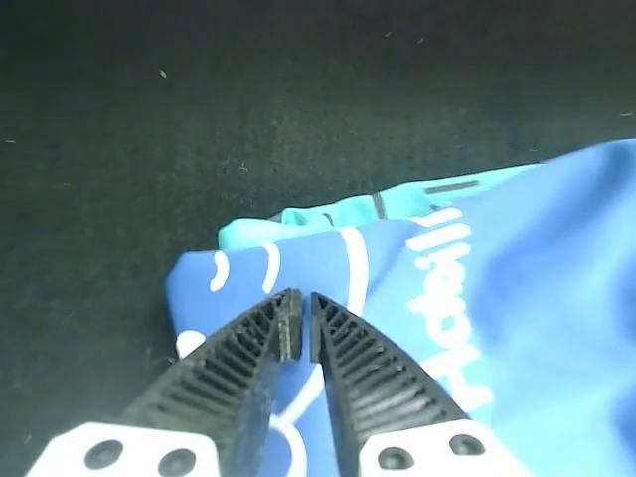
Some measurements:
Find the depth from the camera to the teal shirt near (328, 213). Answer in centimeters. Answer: 15.5
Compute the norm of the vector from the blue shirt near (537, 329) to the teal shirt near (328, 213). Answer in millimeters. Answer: 77
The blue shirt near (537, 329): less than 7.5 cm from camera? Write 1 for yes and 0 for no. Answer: 0
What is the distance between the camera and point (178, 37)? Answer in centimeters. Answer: 17.9
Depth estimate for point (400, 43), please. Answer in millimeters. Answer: 190
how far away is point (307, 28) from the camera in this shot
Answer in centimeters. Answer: 18.6
